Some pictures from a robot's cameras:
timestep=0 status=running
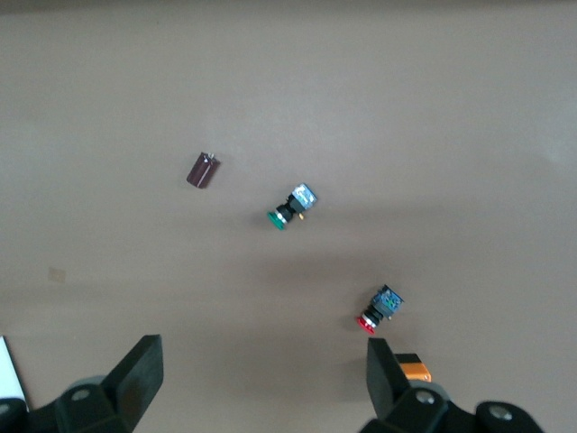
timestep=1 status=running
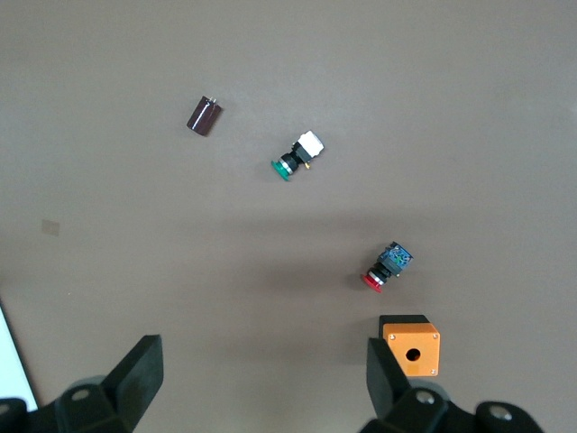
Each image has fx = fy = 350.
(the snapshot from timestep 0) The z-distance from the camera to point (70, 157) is 57 cm.
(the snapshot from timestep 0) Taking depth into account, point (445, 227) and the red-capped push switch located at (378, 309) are 17 cm apart.
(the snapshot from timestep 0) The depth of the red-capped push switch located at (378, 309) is 56 cm.
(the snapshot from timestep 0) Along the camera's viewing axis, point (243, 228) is 58 cm out.
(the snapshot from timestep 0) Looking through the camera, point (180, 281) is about 59 cm away.
